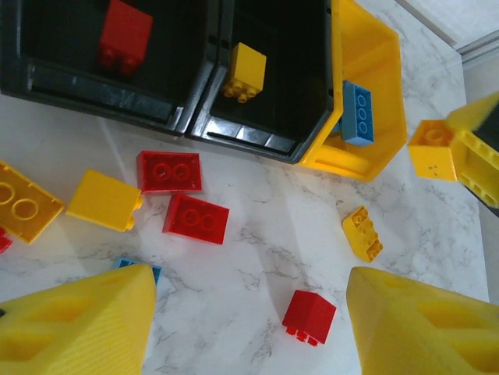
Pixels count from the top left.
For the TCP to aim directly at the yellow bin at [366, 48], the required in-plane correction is fourteen centimetres right and four centimetres up.
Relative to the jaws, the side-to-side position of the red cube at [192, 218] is five centimetres left.
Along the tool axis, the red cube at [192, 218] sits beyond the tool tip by fourteen centimetres.
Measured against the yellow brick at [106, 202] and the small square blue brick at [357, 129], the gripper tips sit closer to the yellow brick.
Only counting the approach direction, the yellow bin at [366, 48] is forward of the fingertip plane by thirty-five centimetres.
